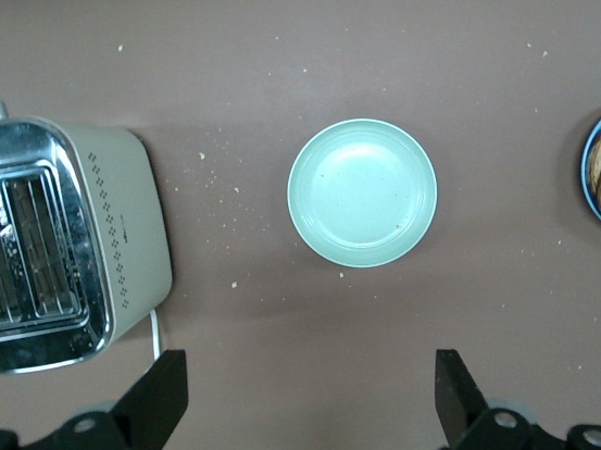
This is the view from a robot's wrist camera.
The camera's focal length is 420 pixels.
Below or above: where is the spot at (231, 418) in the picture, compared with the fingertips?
Below
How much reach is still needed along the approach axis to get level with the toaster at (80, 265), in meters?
0.238 m
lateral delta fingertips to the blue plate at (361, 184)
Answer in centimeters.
3.9 cm right
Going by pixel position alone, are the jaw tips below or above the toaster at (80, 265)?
Below
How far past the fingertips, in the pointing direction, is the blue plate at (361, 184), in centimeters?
41.6 cm
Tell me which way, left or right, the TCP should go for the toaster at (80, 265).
Left
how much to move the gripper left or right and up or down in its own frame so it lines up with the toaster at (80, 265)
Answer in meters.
0.240 m left, 0.023 m down
